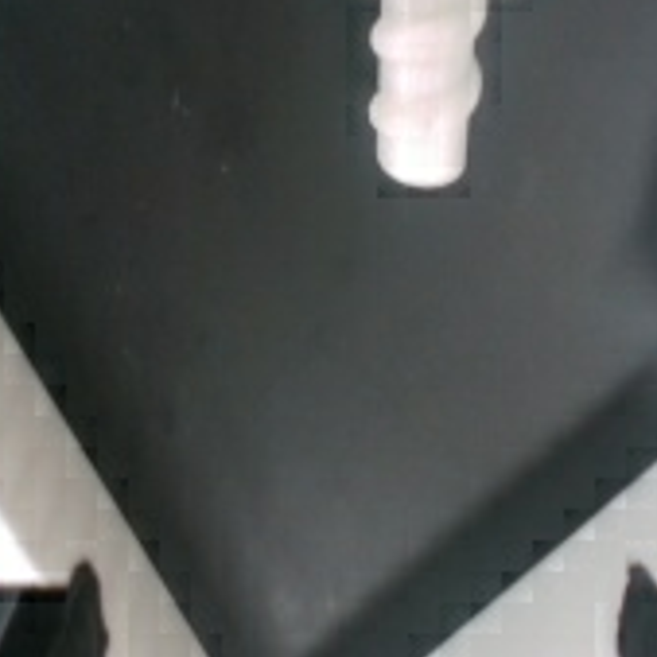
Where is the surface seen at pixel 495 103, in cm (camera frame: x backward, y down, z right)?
(-15.0, -3.1, 4.1)

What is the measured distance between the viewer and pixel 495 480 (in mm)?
180

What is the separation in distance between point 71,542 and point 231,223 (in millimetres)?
66

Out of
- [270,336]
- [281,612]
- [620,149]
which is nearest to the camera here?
[620,149]

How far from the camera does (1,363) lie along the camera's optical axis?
16.5 cm

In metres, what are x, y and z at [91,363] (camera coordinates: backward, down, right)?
(-0.177, 0.006, -0.068)

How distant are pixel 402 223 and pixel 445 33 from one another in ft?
0.140

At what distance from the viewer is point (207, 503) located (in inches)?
7.41

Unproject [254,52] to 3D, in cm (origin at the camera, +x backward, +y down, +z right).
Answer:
(-15.0, -3.8, -1.8)

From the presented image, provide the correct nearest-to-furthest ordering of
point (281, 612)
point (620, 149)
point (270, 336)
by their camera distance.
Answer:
1. point (620, 149)
2. point (270, 336)
3. point (281, 612)

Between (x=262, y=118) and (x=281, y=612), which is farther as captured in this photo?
(x=281, y=612)

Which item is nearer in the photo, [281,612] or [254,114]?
[254,114]

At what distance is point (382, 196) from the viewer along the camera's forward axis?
0.159 meters

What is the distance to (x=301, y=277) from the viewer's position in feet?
0.546

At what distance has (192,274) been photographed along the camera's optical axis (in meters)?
0.167

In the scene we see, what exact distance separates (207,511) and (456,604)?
7.9cm

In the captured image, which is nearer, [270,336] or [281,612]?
[270,336]

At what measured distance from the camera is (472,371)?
0.171 m

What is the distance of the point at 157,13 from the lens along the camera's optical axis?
14.8cm

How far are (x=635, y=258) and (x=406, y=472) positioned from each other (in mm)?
69

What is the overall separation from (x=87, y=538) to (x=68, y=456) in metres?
0.014

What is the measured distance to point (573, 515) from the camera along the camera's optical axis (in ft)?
0.593

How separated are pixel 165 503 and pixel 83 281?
4.6 cm
